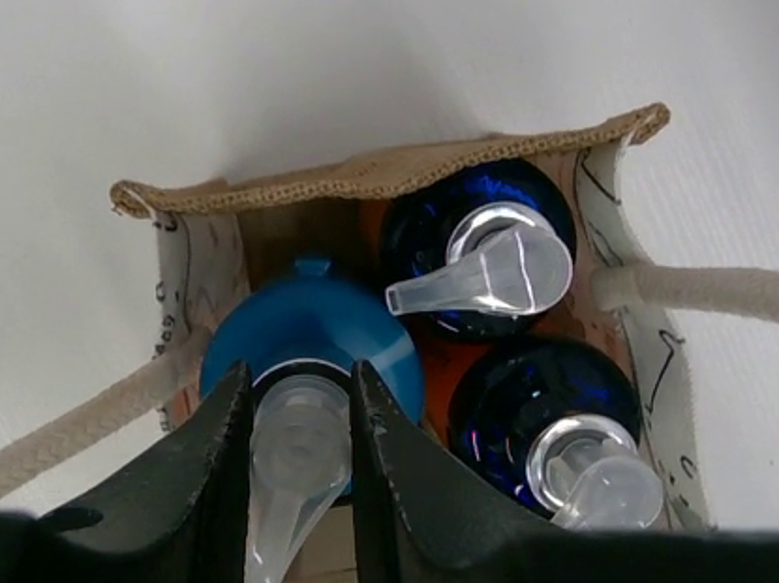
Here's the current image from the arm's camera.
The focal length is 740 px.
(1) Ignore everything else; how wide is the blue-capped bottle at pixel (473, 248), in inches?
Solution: Approximately 2.1 in
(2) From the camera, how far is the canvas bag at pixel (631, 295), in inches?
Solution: Approximately 7.5 in
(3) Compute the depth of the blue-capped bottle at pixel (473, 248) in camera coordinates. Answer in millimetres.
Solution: Approximately 177 mm
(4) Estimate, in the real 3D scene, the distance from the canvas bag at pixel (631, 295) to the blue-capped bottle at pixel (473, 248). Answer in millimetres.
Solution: Approximately 47 mm
